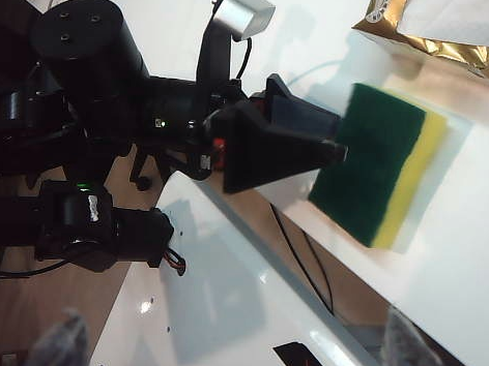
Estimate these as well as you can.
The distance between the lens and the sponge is 322 millimetres.
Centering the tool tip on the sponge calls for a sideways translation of 80 millimetres right.
